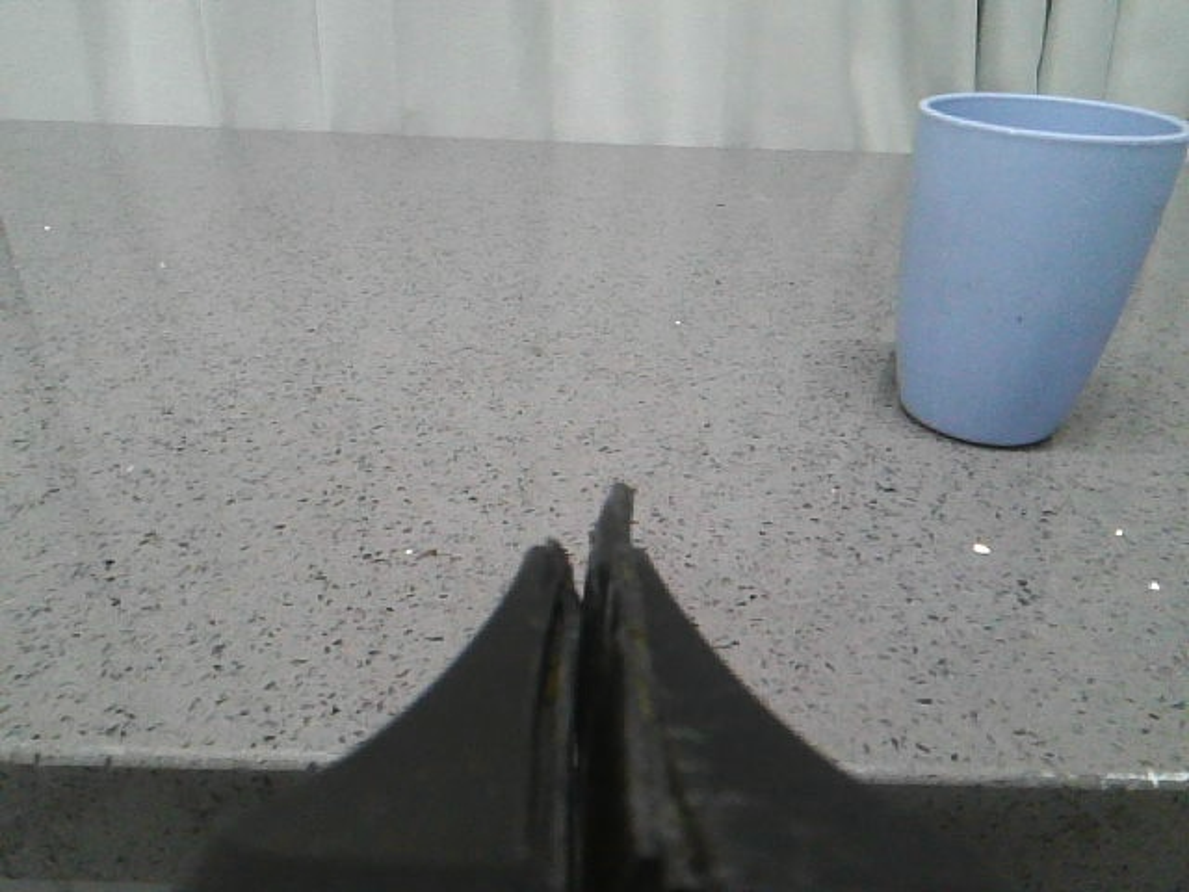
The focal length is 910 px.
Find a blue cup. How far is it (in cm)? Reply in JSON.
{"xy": [1032, 266], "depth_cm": 27.4}
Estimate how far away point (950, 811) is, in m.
0.189
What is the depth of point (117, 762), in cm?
18.5
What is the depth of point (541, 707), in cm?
8.1
